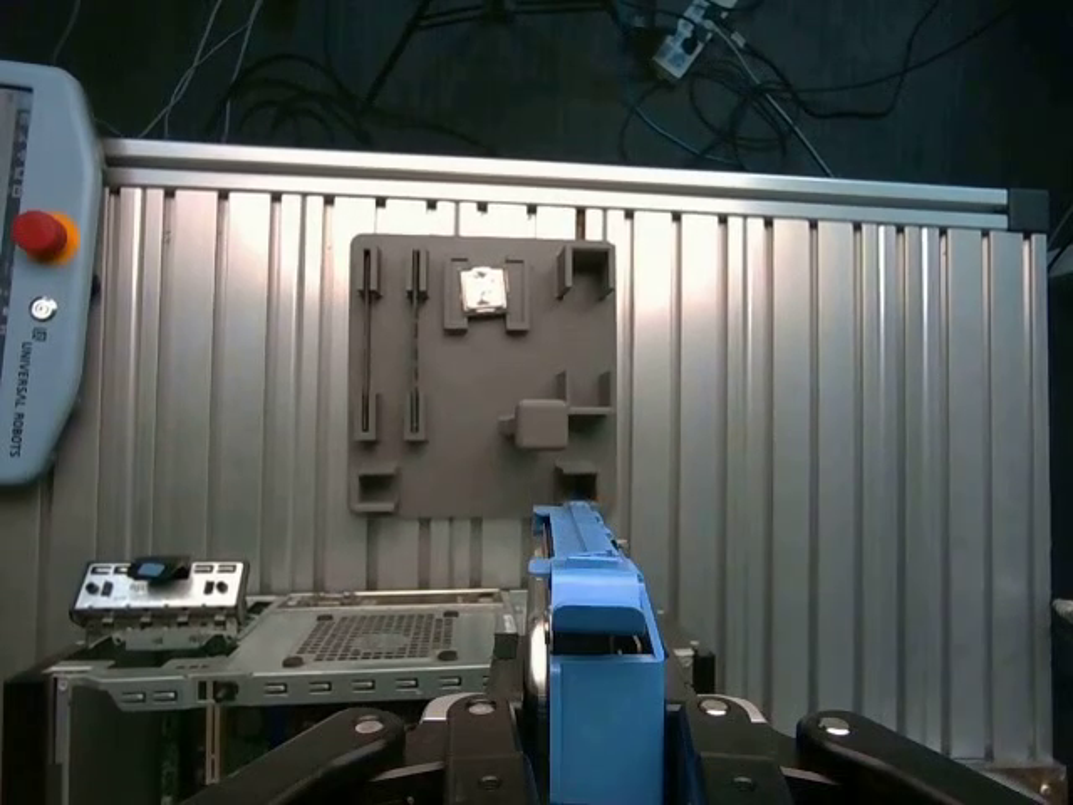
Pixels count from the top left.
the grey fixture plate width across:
8in
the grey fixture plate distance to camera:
20in
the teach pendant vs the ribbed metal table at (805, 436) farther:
the ribbed metal table
